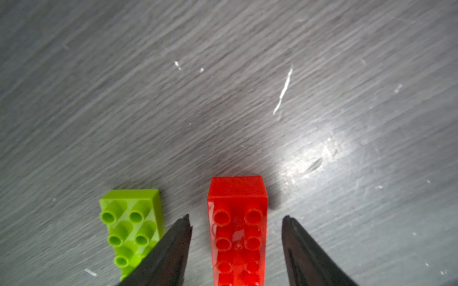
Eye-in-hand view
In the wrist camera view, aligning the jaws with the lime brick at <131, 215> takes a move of 2.3in left and 0.4in up.
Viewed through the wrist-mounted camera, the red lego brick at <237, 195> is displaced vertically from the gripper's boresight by 1.0in up.
